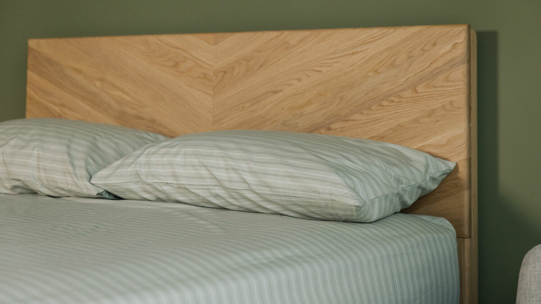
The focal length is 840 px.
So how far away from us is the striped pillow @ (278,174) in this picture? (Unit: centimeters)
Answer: That's 163.7 cm.
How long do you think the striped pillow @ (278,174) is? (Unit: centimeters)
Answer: It's about 70.0 cm long.
